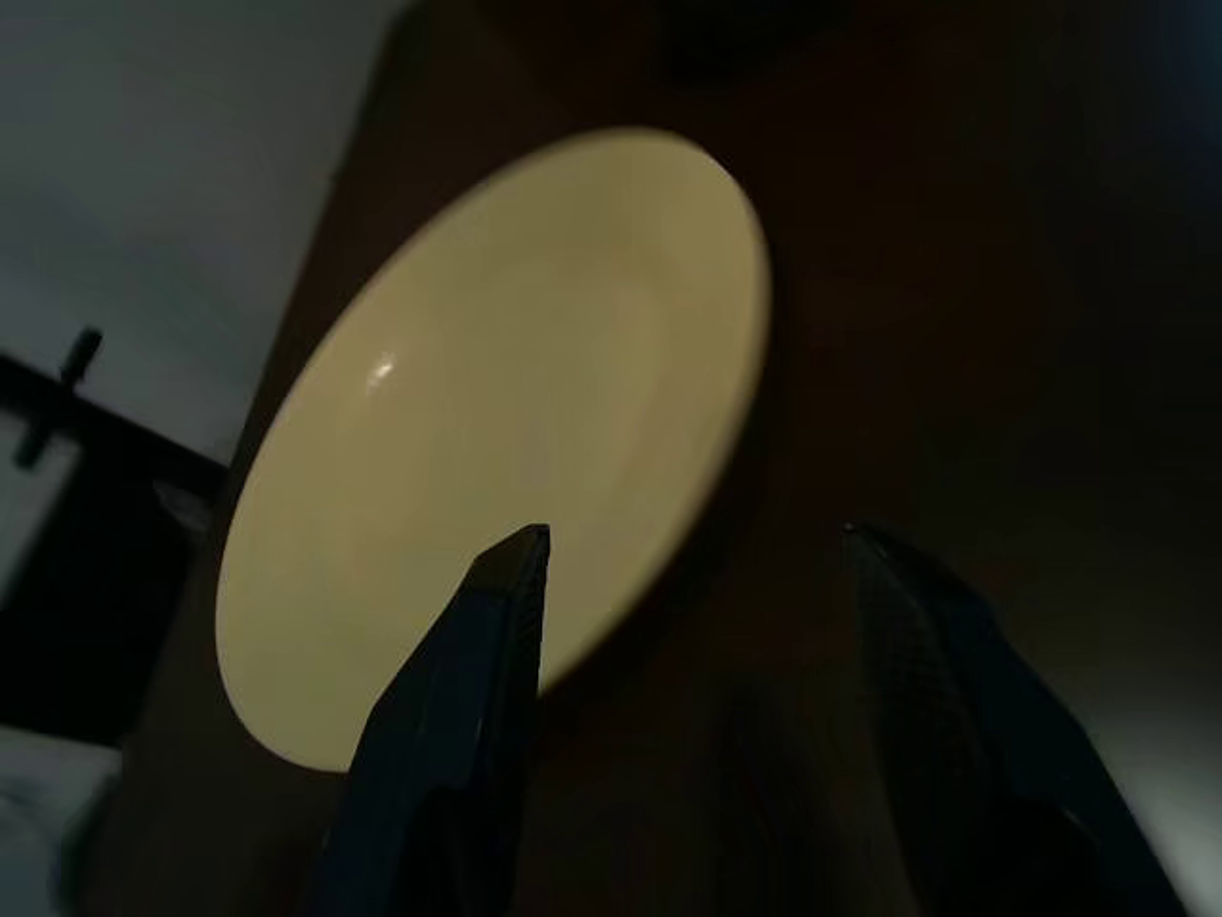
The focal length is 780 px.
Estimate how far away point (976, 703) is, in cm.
7.1
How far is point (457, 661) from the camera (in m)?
0.074
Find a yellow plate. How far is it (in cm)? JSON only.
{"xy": [548, 362], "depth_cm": 24.0}
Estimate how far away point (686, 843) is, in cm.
14.2
